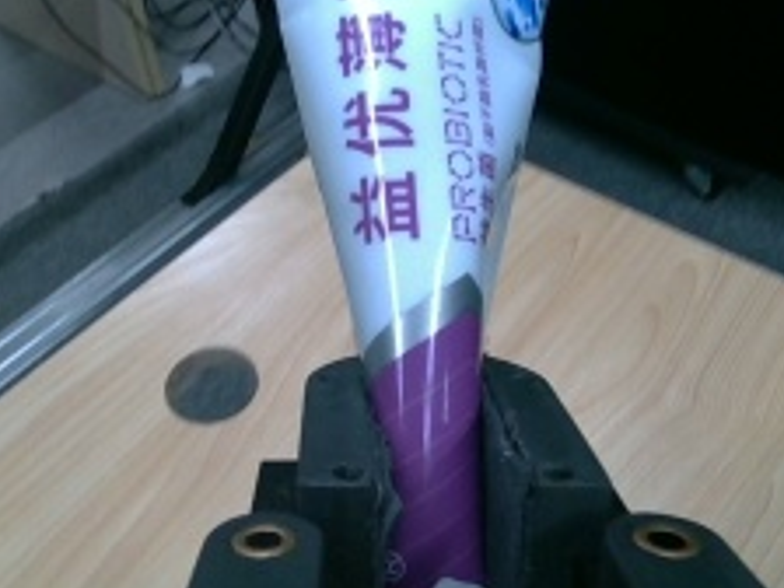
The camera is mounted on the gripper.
[request] narrower than 2.5 cm, the grommet @ 215,383? (yes/no)
[reply] No
[request] Camera-to-tube @ 425,183 range (centimeters)?
[reply] 8.9 cm
[request] how far away is the grommet @ 215,383 from the camera in this shot
Measure in centimeters.
[reply] 40.5 cm
[request] Estimate how far the grommet @ 215,383 lies from the tube @ 425,183 in the physical scene. Measure in centimeters.
[reply] 32.7 cm
